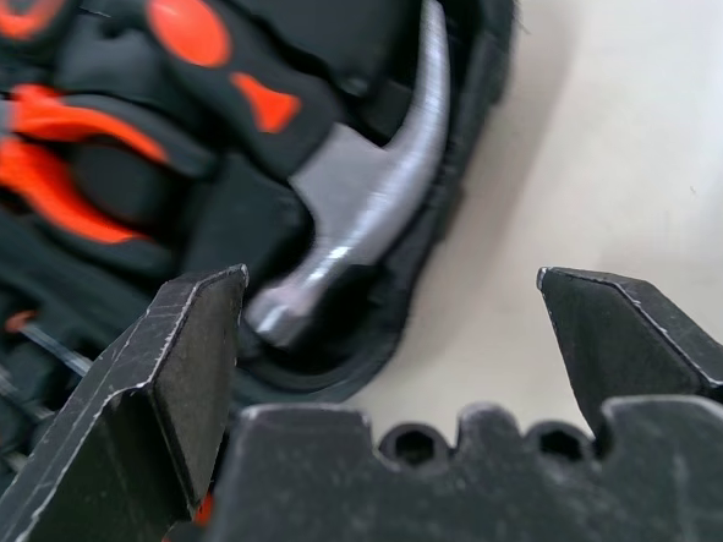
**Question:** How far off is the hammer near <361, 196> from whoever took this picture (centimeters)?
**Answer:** about 13.2 cm

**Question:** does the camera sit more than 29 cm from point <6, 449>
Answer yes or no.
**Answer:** no

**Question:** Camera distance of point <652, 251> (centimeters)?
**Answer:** about 11.8 cm

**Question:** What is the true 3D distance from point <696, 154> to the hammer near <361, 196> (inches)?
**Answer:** about 3.3 in

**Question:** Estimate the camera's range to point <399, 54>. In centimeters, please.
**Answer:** about 13.9 cm

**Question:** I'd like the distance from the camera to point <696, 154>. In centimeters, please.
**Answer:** about 11.8 cm

